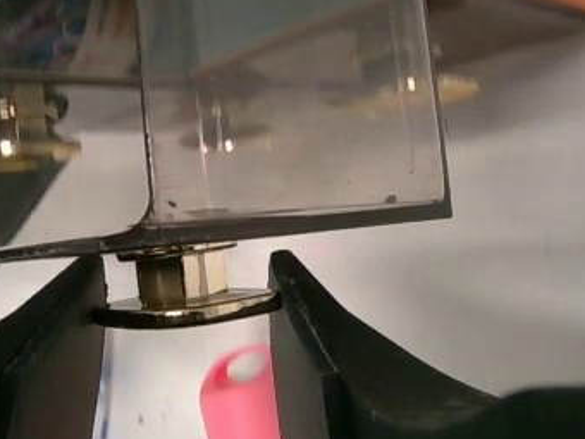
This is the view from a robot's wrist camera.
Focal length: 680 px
Tell me which of point (209, 14) and point (393, 229) is more distant from the lens.
(A) point (393, 229)
(B) point (209, 14)
A

Point (157, 0) closer than point (195, 341)?
(A) Yes
(B) No
A

Depth to point (358, 147), please.
(A) 4.9 inches
(B) 2.4 inches
A

